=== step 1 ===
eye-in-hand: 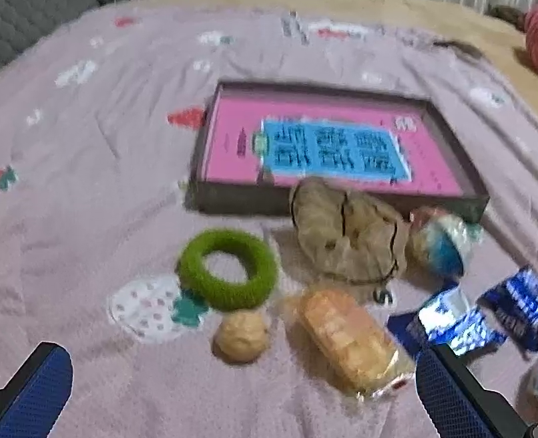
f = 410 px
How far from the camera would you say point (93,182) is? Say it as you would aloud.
thirty-eight centimetres
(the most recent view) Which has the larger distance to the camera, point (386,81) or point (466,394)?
point (386,81)
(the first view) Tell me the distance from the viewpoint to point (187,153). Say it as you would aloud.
forty-five centimetres
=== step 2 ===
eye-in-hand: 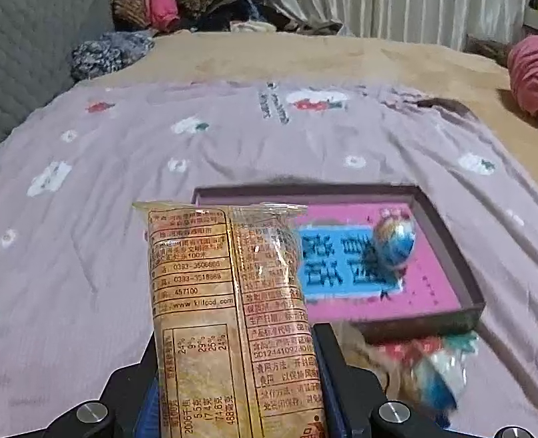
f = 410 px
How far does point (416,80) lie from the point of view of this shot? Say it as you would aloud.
one hundred eight centimetres
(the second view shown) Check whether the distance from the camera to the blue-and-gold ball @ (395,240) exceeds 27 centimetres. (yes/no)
yes
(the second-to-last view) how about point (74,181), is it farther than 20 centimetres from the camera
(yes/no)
yes
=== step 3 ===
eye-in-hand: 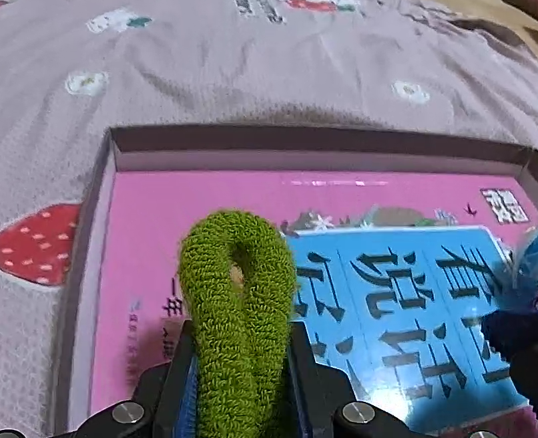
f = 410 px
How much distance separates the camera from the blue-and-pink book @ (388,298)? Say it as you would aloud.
nineteen centimetres
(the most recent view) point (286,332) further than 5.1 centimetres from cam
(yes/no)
yes
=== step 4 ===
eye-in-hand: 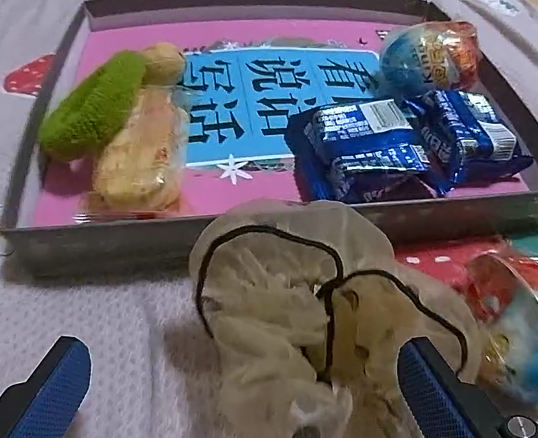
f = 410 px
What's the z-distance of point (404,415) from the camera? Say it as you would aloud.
twelve centimetres
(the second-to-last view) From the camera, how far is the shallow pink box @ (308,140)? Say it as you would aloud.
twenty-four centimetres
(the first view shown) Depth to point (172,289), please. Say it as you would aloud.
thirty centimetres
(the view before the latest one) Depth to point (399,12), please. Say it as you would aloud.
fifty-six centimetres
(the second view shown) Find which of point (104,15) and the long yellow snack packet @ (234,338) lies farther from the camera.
point (104,15)
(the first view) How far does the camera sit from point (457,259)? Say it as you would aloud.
thirty centimetres
